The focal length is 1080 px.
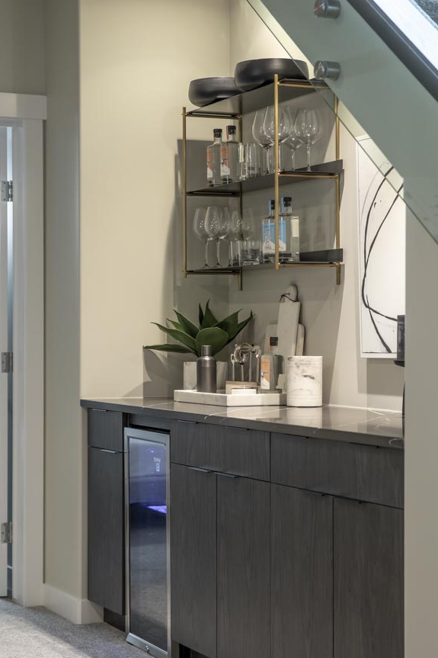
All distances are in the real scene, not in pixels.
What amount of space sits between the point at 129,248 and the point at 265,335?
699mm

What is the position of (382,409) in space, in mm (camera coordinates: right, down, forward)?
(578, 287, 3842)

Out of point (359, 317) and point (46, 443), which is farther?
point (46, 443)

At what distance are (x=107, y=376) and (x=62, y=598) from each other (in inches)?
39.2

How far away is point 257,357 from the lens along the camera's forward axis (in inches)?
173

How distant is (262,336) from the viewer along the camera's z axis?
463 centimetres

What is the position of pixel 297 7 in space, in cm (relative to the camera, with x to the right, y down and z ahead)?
(17, -71, 239)

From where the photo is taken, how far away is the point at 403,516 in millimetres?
2764

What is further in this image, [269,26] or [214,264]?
[214,264]

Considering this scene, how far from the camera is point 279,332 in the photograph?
4.36m

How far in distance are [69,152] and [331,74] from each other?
2.61 metres

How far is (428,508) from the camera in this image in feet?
8.73

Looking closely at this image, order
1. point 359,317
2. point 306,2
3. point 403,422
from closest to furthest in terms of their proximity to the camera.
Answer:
point 306,2 < point 403,422 < point 359,317

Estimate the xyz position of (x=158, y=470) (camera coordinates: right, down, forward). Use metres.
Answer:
(-0.22, 0.52, 4.00)

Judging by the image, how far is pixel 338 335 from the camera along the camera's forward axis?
409 centimetres

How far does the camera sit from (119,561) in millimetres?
4295

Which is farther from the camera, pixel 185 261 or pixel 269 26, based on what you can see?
pixel 185 261

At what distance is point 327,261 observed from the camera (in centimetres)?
405

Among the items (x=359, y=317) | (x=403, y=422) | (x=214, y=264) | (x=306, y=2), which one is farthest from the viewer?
(x=214, y=264)

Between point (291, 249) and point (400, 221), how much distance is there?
521 millimetres

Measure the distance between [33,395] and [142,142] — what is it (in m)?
1.22

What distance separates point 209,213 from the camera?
448 cm

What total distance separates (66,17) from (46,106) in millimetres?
409
